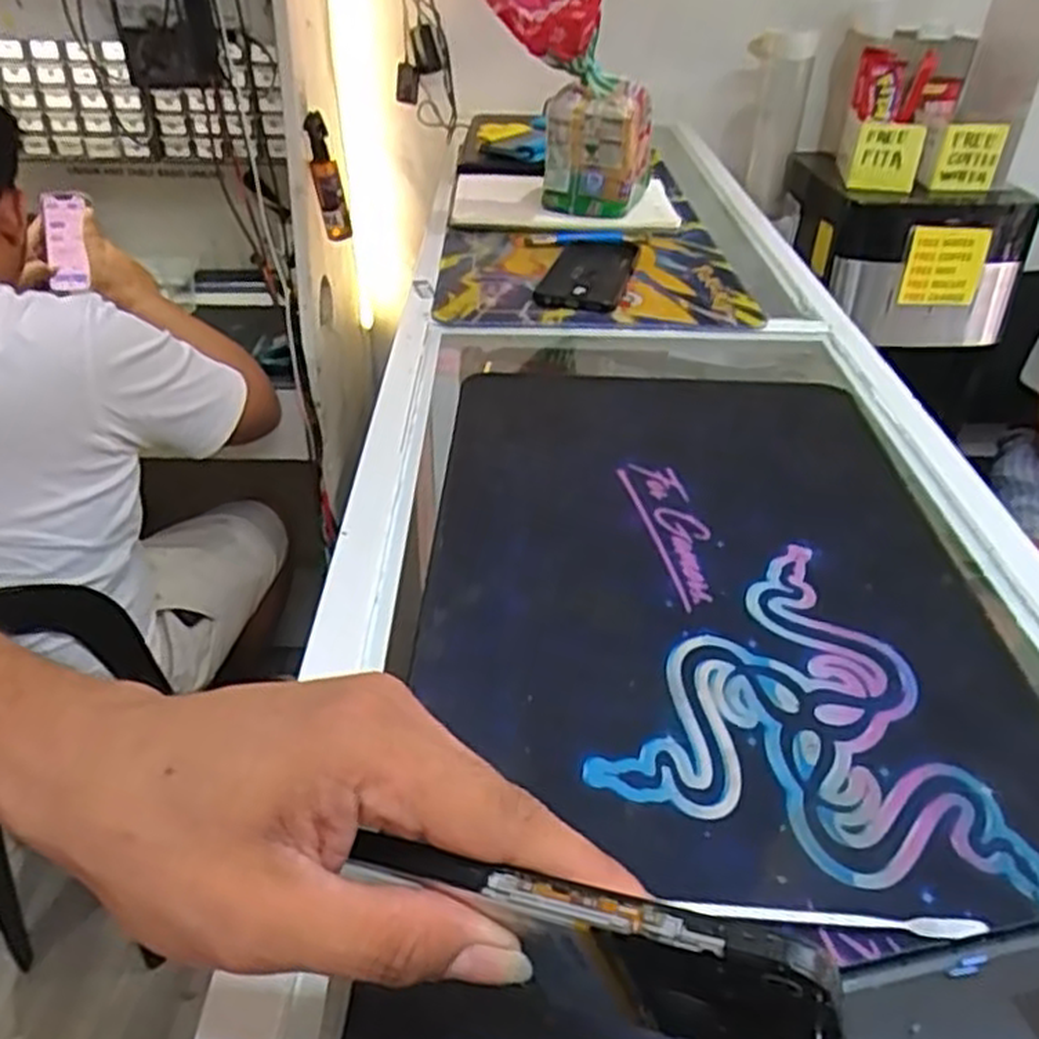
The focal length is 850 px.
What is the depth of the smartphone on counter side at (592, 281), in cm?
85.5
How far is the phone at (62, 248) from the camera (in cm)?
126.4
